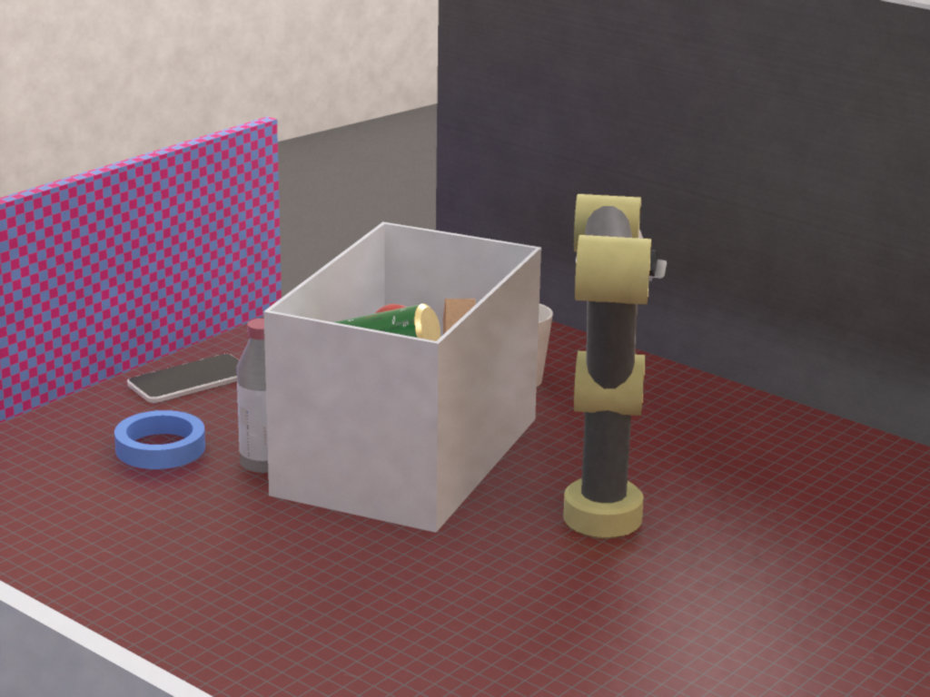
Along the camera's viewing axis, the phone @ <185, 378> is 2.37 metres out.
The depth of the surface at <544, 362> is 2.39 metres.
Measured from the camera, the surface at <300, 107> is 6.01 metres away.
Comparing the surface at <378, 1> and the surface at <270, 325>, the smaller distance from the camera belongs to the surface at <270, 325>.
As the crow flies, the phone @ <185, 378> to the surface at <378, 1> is 3.89 metres.
